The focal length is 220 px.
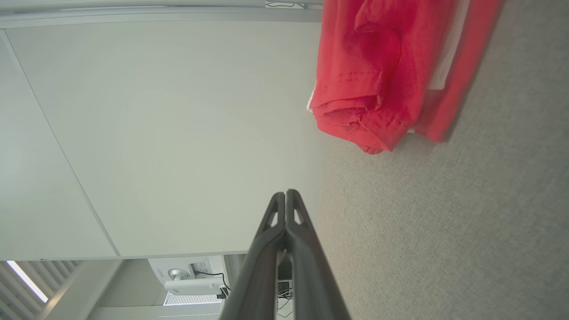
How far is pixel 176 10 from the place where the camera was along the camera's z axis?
614mm

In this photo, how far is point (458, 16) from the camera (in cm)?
12.5

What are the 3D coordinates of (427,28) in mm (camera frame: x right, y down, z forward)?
(86, -90, 127)

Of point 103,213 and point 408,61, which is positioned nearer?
point 408,61

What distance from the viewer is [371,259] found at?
263 millimetres

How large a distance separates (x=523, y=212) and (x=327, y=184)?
0.34 metres

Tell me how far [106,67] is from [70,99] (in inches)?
6.75

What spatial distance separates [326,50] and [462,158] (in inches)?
5.71

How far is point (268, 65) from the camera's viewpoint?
69.8 cm

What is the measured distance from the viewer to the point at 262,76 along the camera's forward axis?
71.3 cm

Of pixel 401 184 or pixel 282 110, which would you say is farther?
pixel 282 110

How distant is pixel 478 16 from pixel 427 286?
0.638 ft

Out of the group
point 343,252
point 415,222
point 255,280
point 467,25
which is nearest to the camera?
point 255,280

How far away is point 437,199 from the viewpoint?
0.542ft

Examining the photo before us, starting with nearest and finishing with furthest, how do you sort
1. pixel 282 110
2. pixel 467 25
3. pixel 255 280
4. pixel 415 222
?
pixel 255 280 < pixel 467 25 < pixel 415 222 < pixel 282 110

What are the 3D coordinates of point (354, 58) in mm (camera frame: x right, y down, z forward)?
(51, -87, 156)

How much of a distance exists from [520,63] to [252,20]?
706 millimetres

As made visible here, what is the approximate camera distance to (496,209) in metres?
0.12

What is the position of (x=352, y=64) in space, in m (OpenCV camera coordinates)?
(0.049, -0.082, 0.156)

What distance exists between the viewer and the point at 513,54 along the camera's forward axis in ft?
0.36

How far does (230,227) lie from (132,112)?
1.951 feet

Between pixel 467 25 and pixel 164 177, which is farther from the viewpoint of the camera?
pixel 164 177

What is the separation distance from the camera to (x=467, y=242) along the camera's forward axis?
0.14m
